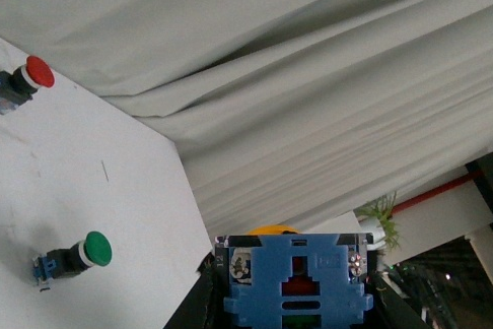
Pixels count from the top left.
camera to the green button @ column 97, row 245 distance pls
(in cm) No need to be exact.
approx. 41 cm
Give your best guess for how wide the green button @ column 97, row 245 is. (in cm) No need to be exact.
approx. 3 cm
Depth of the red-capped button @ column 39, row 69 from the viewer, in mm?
approx. 445 mm
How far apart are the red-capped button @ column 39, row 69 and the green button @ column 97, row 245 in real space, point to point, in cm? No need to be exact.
approx. 21 cm
